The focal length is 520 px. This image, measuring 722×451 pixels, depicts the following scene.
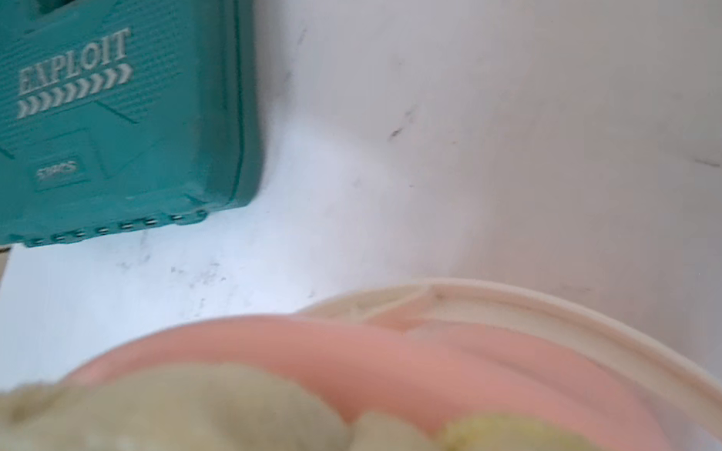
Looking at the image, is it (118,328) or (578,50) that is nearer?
(578,50)

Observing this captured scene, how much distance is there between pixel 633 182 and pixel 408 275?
0.125 m

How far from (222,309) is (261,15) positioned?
0.190 meters

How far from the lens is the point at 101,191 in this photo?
1.087 ft

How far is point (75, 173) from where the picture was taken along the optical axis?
1.119 ft

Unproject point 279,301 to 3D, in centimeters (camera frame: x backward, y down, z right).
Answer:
(-33.4, 4.5, -5.2)

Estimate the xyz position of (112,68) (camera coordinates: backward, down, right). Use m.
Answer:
(-0.336, -0.095, -0.160)

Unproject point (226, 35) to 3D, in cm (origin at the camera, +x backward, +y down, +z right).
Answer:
(-32.5, -11.1, -8.3)

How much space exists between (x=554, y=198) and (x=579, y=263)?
3.4cm

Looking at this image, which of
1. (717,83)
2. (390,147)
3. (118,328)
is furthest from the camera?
(118,328)

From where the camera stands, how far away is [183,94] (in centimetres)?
30.9

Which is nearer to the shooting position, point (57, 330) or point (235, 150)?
point (235, 150)

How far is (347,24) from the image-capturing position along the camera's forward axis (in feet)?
1.081

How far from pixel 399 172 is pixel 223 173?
10.7 cm

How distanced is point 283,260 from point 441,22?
0.167m

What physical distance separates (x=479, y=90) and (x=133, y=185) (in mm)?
214

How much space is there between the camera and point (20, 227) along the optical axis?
363mm

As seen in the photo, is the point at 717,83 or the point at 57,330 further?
the point at 57,330

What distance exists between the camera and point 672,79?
0.251 meters

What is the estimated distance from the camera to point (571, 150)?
0.878ft

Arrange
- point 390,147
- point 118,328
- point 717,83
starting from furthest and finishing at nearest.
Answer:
point 118,328 → point 390,147 → point 717,83

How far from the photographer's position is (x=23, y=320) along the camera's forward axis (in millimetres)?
434

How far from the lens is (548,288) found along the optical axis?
267 millimetres
